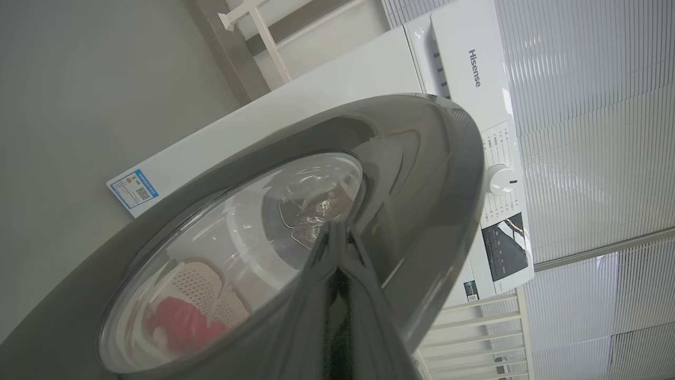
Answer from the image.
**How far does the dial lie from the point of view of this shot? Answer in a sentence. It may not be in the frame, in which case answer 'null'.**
In camera coordinates, the dial has a depth of 40.0 cm.

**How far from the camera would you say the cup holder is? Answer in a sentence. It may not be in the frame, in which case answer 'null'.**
null

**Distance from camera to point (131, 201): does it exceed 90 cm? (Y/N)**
N

